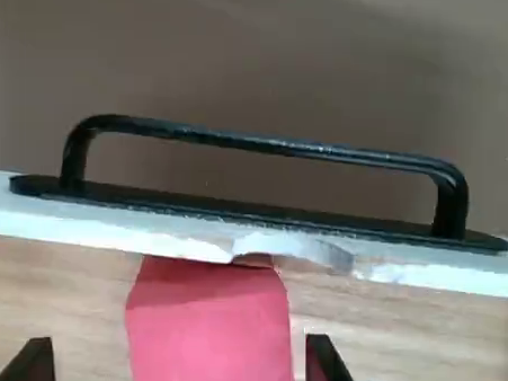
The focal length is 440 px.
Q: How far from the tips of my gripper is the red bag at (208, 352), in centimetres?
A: 1.1
